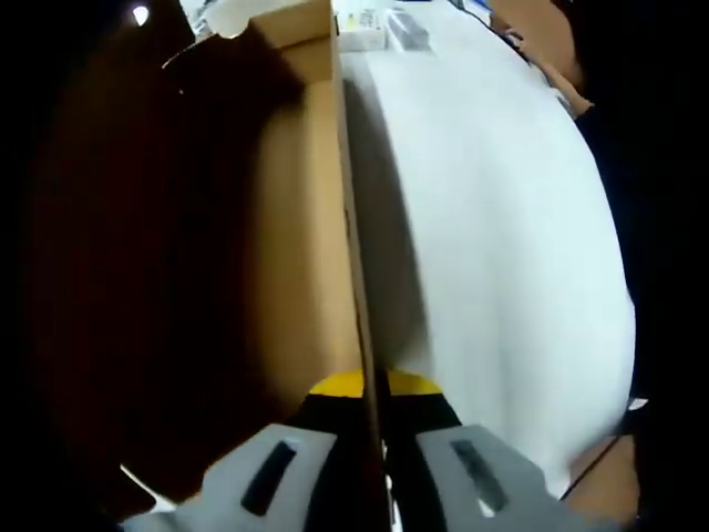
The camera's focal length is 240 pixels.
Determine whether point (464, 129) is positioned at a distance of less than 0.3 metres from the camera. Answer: Yes
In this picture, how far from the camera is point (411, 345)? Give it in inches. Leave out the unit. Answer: 5.0
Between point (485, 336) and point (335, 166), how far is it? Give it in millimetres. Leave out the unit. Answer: 149
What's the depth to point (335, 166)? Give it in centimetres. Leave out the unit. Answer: 15.0
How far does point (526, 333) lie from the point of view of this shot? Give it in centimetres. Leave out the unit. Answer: 12.5
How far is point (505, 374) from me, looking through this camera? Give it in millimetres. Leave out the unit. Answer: 122
